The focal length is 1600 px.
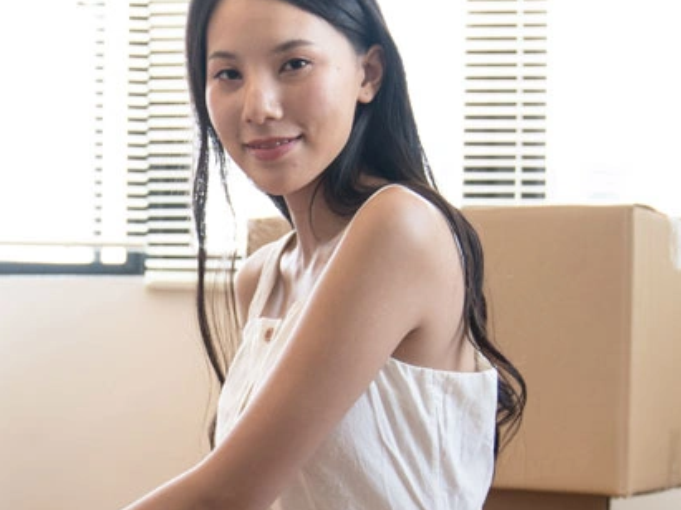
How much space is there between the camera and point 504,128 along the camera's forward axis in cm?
292

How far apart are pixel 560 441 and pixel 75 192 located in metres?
1.17

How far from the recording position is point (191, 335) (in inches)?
114

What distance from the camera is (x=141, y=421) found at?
9.52 ft

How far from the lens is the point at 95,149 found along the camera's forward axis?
2999 mm

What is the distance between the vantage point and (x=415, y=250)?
1.20 m

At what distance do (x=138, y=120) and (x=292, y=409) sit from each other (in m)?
1.89

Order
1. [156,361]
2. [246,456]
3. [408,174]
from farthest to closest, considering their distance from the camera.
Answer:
[156,361]
[408,174]
[246,456]

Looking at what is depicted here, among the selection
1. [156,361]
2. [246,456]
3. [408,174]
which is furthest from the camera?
[156,361]

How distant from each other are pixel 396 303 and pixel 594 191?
178 centimetres

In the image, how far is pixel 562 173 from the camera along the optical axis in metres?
2.92

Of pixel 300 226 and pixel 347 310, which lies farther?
pixel 300 226

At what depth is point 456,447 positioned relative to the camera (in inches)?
49.5

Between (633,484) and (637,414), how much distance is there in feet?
0.31

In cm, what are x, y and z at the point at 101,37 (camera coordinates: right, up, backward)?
(-45, 41, -299)

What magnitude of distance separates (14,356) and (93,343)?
0.49 feet

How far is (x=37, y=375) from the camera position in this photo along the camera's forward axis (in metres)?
2.92

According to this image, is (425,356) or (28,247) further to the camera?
(28,247)

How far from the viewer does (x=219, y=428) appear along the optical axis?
139 cm

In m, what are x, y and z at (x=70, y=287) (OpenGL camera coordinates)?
(-0.50, -0.06, -2.93)

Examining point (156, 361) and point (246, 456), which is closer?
point (246, 456)

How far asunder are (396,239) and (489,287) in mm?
1061

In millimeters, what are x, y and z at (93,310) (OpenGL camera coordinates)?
(-454, -102, -2921)
